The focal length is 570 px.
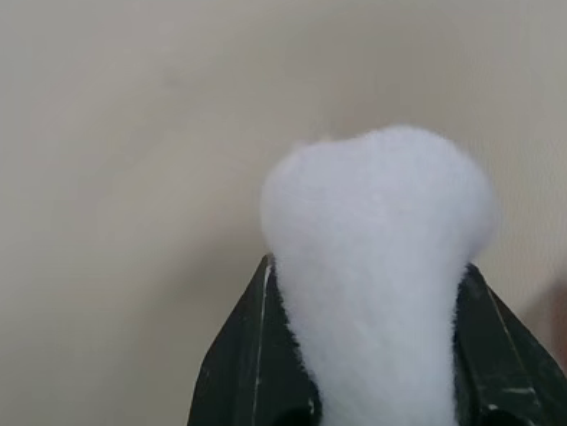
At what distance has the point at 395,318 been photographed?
0.064 m

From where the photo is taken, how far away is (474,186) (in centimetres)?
7.8

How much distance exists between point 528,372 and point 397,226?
2.2 cm

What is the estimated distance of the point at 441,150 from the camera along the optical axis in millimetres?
78

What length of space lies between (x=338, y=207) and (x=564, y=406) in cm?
3.4

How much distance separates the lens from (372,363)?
0.204 ft

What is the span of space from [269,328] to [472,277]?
0.093 feet

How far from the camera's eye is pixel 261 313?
0.227 feet

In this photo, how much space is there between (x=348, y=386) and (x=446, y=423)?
0.037ft

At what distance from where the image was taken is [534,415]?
0.059m

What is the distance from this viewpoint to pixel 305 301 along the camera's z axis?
68 mm

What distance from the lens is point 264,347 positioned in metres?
0.065

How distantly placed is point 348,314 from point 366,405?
0.010 metres

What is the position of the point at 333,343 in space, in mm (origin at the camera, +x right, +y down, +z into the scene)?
(6, 15, 64)

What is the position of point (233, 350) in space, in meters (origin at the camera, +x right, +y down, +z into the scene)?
(-0.006, 0.016, 0.067)

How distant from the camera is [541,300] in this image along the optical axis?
121mm

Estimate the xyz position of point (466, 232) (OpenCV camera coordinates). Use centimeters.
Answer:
(2.5, 0.3, 7.5)
